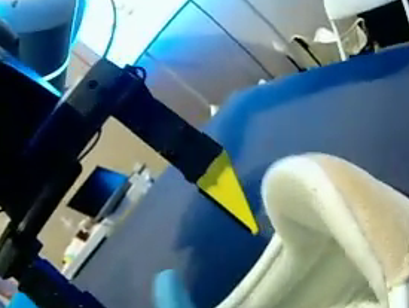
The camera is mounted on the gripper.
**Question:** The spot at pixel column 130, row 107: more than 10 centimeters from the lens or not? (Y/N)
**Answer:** Y

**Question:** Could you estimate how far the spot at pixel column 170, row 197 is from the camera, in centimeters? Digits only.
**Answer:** 67.3

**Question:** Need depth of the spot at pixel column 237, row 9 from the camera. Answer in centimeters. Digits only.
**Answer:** 199.6

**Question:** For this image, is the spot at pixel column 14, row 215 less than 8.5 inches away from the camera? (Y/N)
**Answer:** Y

